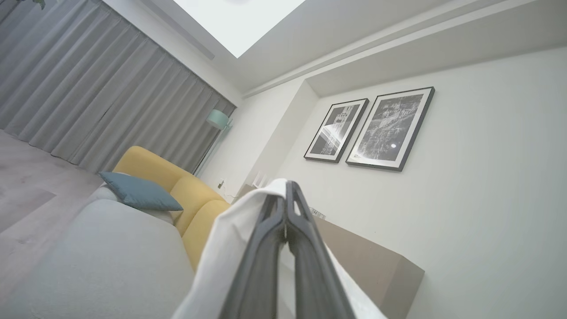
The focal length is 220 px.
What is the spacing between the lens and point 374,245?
88.0cm

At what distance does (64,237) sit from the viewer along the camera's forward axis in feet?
2.53

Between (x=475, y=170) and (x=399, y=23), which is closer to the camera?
(x=475, y=170)

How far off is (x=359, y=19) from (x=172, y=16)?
2.64 metres

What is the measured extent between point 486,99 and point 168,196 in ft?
7.25

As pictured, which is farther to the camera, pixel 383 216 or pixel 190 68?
pixel 190 68

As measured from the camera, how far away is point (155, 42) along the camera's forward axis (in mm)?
3143

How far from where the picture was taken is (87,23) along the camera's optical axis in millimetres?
2685

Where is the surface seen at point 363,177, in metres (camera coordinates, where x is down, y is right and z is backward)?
(0.055, 0.529, -1.422)

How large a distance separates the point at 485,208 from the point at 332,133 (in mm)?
1190

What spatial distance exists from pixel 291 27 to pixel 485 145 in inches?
75.52

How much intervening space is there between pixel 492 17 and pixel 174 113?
3.66 metres

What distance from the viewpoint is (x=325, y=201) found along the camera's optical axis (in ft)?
5.08

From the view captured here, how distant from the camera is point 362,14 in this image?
64.48 inches

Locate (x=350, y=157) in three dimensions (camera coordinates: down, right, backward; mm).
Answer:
(-84, 488, -1573)

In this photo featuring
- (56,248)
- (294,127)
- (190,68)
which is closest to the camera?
(56,248)

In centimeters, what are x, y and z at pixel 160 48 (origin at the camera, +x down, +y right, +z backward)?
(-182.6, -185.1, -318.8)

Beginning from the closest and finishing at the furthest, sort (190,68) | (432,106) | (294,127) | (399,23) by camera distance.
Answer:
(432,106), (399,23), (294,127), (190,68)

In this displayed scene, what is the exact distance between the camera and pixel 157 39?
3.12 metres

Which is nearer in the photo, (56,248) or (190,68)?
(56,248)

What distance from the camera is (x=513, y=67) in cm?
107.6

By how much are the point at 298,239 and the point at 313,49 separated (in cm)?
248.6

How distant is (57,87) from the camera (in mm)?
2594
